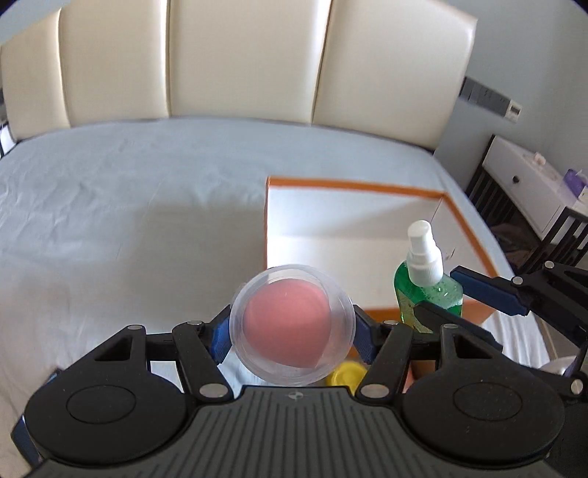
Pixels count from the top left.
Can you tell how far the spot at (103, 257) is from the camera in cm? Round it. 39 cm.
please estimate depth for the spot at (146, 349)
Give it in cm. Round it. 8 cm.
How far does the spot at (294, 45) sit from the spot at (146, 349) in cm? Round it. 79 cm.
